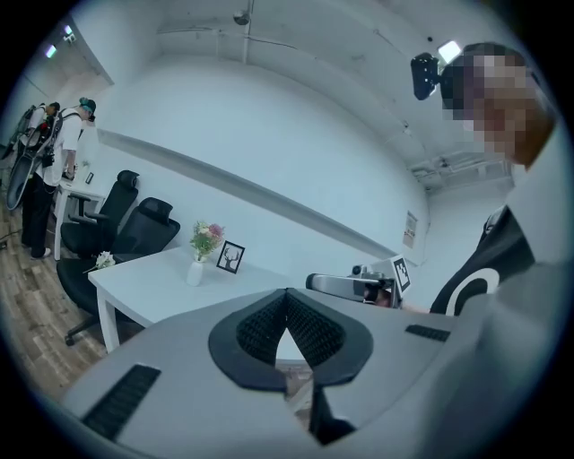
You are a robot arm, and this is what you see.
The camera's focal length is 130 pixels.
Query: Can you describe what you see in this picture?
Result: I see a fisheye view of a white-walled room with a gripper in front, a white table holding flowers and a framed picture, black office chairs, a person with a blurred face on the right, and people standing at a table on the far left.
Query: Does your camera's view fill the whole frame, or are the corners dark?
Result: The corners are dark because the wide fisheye view is roughly circular.
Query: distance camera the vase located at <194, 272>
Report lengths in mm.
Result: roughly 521 millimetres
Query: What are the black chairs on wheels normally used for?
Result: They are normally used for sitting at a desk or table.
